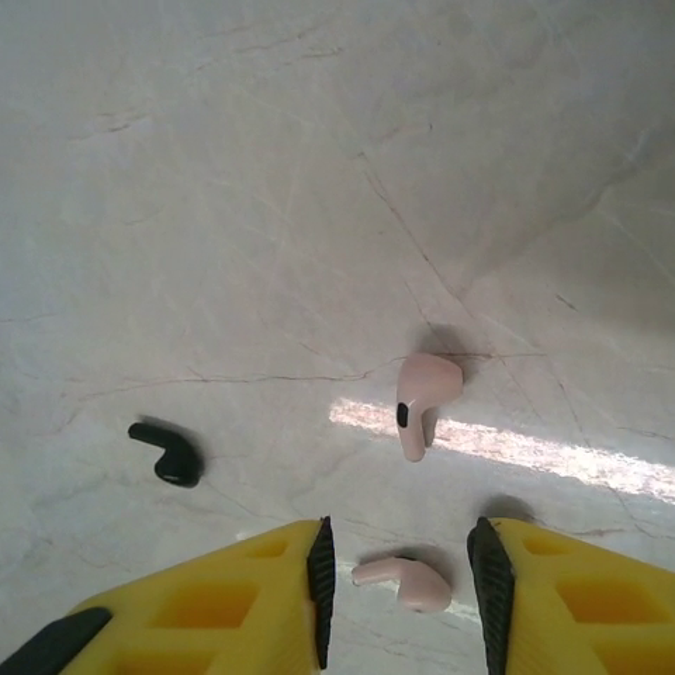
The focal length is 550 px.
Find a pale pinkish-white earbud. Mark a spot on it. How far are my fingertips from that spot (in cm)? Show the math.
Where the fingertips would meet: pixel (404, 547), depth ≈ 9.3 cm
Pale pinkish-white earbud: pixel (425, 591), depth ≈ 16.1 cm
Ahead = object depth − fingertip depth = 16.1 − 9.3 = 6.8 cm
Right of the fingertips ≈ 0.7 cm
Down from the fingertips ≈ 3.9 cm
Total distance = √(ahead² + right² + down²) = √(6.8² + 0.7² + 3.9²) = 7.9 cm
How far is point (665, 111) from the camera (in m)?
0.106
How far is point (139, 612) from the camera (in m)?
0.062
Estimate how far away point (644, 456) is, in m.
0.129
